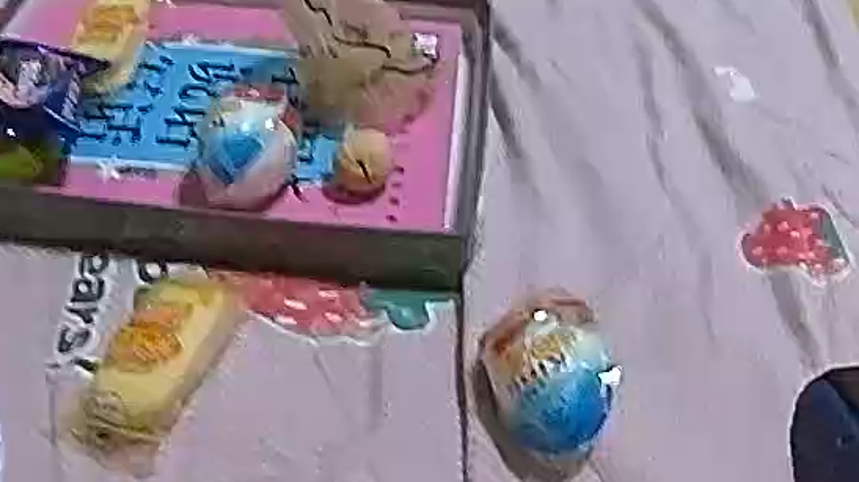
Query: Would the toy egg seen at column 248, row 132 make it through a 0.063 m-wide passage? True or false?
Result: True
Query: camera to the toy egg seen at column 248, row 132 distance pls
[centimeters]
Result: 46.1 cm
